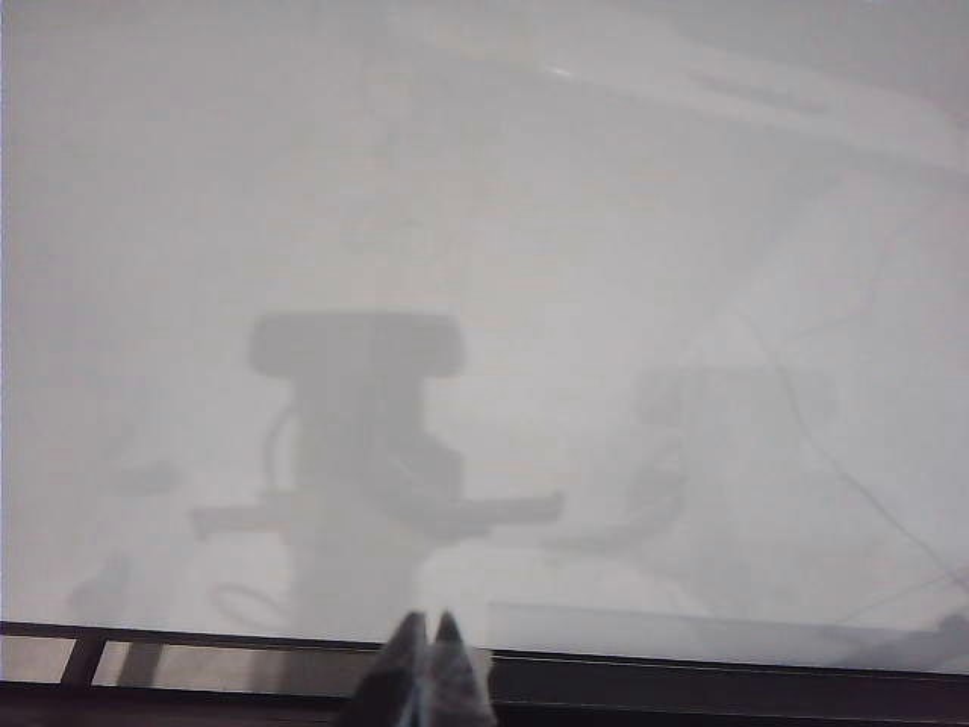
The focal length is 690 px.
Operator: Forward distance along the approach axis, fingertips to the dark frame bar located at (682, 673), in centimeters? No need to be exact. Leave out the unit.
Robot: 20
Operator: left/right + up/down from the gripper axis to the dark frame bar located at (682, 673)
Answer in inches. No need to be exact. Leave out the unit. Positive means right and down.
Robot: (4, 11)
